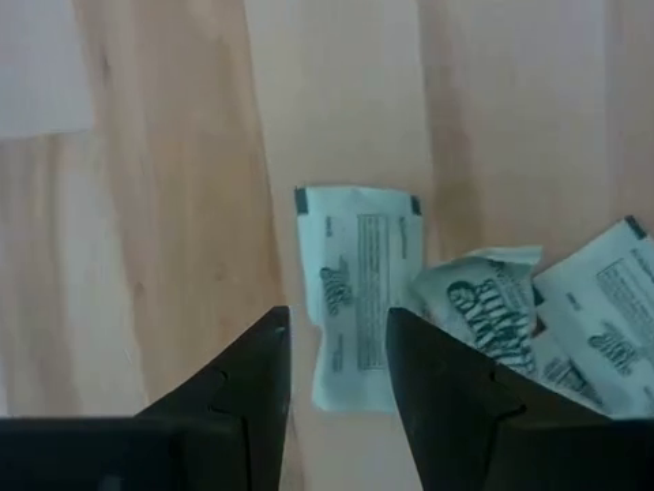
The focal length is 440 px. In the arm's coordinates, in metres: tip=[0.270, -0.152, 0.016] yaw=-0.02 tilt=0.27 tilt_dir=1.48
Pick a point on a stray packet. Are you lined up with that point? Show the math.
Stray packet: at (359, 222)
Where the gripper would land: (337, 316)
Gap right in the picture ~ 0.005 m
Gap up in the picture ~ 0.025 m
Picture right, in the arm's axes = (cos(yaw), sin(yaw)) = (cos(-0.02), sin(-0.02)) = (1.000, -0.020)
Picture up, in the arm's axes = (-sin(yaw), cos(yaw)) = (0.020, 1.000)
Move = gap right * picture right + gap up * picture up = 0.005 * (1.000, -0.020) + 0.025 * (0.020, 1.000) = (0.005, 0.025) m
Goal = tip + move = (0.270, -0.152) + (0.005, 0.025) = (0.275, -0.127) m
Length of the move = sqrt(0.005**2 + 0.025**2) = 0.025 m
Lined up (within 0.02 m)? 0.025 >= 0.02, so no
